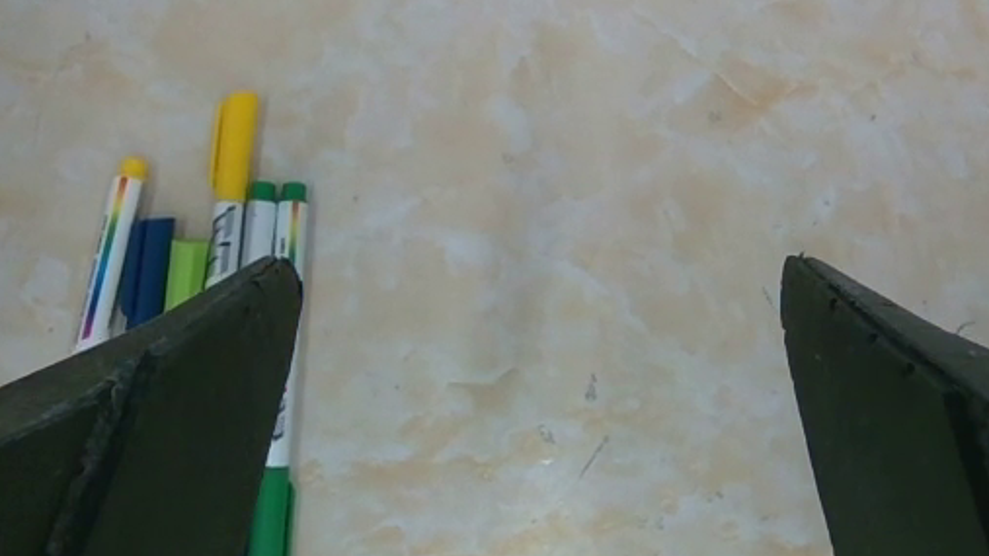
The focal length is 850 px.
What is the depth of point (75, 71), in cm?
30.6
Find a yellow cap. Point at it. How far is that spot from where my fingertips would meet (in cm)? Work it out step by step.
Where the fingertips would meet: at (537, 277), depth: about 14.9 cm
Yellow cap: at (238, 110), depth: about 31.2 cm
Ahead = object depth - fingertip depth = 31.2 - 14.9 = 16.3 cm
Right of the fingertips: about -11.1 cm
Down from the fingertips: about -4.1 cm
Distance = sqrt(ahead^2 + right^2 + down^2) = sqrt(16.3^2 + (-11.1)^2 + (-4.1)^2) = 20.1 cm
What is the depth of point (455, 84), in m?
0.349
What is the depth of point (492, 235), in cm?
33.7
